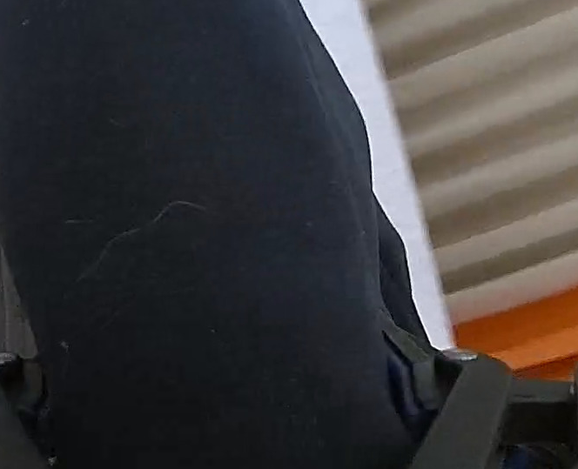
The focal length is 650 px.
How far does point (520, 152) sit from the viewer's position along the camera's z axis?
1.516m

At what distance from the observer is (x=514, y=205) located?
151.1 cm

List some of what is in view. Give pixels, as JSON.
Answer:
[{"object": "dark cloth", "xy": [174, 110]}]

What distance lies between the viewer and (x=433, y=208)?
1.611 m

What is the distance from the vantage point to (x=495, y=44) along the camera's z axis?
158.4cm

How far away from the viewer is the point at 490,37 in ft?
5.255
